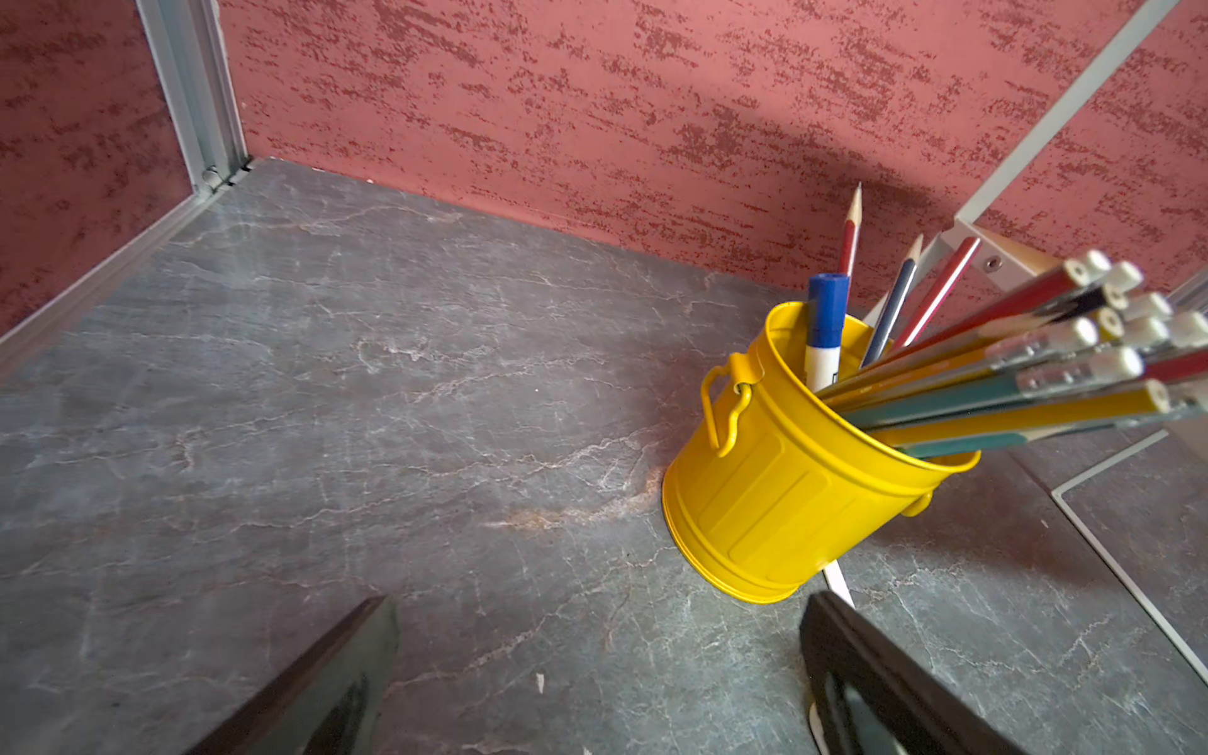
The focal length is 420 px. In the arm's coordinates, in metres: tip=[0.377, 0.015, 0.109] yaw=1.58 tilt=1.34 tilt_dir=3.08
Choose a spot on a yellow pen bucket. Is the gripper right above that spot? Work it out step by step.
Yellow pen bucket: pixel (772, 498)
Going straight down, the gripper lands at: (519, 728)
Offset right in the picture: about 0.086 m
Offset up in the picture: about 0.064 m
Picture right, in the arm's axes = (cos(yaw), sin(yaw)) = (cos(1.58), sin(1.58)) = (-0.009, 1.000)
Picture up, in the arm's axes = (-sin(yaw), cos(yaw)) = (-1.000, -0.009)
Move = offset right * picture right + offset up * picture up = 0.086 * (-0.009, 1.000) + 0.064 * (-1.000, -0.009) = (-0.065, 0.085) m
Goal = tip + move = (0.377, 0.015) + (-0.065, 0.085) = (0.312, 0.100) m
Distance to move = sqrt((-0.065)^2 + 0.085^2) = 0.107 m
Lined up (within 0.02 m)? 0.107 >= 0.02, so no
